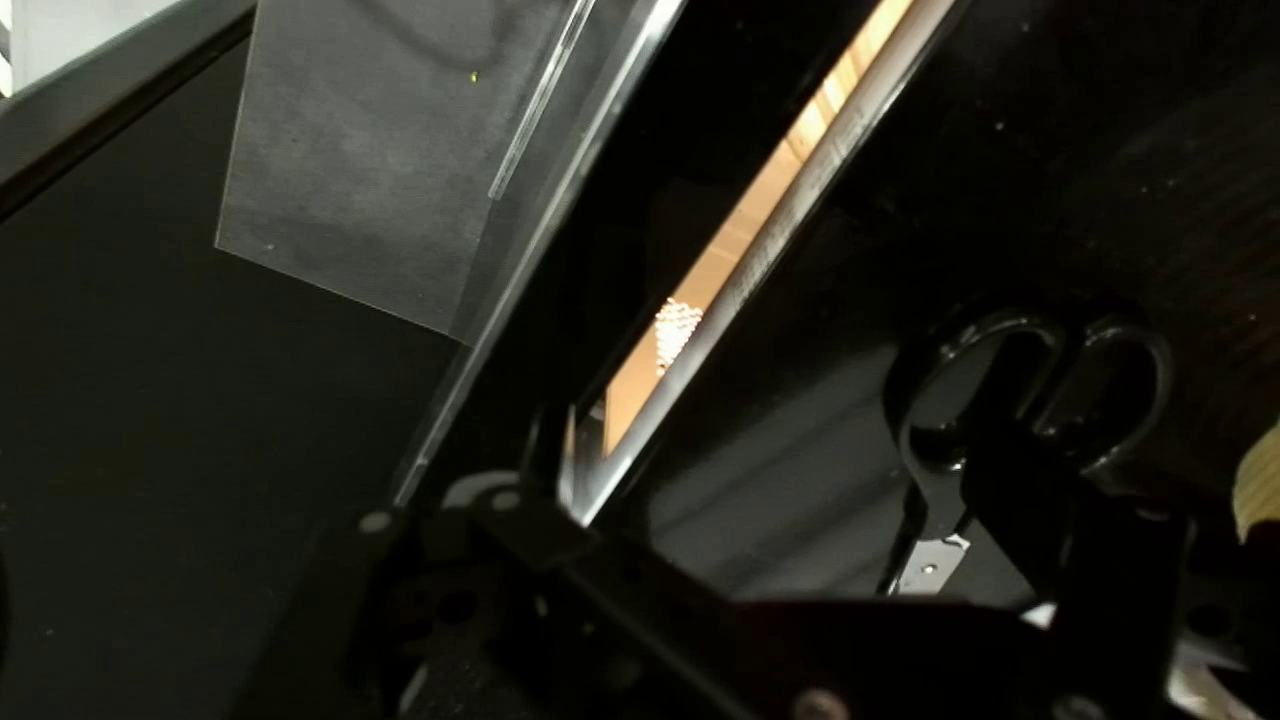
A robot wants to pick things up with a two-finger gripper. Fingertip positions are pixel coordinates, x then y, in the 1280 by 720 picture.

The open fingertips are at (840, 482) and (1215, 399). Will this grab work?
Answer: Yes

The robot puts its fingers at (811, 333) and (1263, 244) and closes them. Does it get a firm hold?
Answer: No

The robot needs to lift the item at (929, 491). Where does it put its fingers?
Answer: [[828, 461], [1211, 401]]

